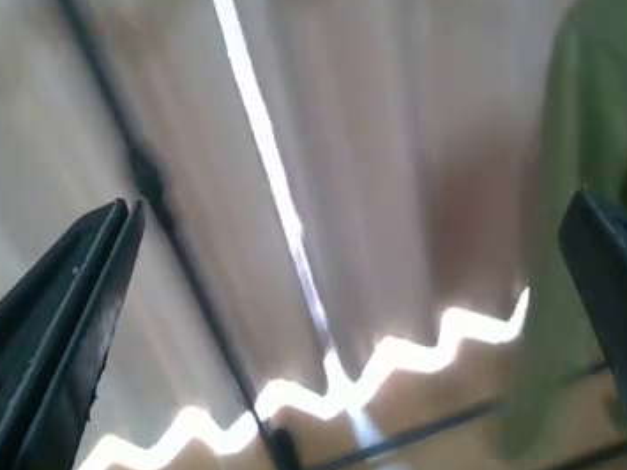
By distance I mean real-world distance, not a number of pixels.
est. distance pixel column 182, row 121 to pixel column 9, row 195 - 9.2 inches
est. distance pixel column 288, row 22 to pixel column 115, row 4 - 7.6 inches
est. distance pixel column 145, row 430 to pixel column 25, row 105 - 27.7 inches
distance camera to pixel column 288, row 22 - 26.5 inches
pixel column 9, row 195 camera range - 27.6 inches
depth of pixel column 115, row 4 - 23.7 inches
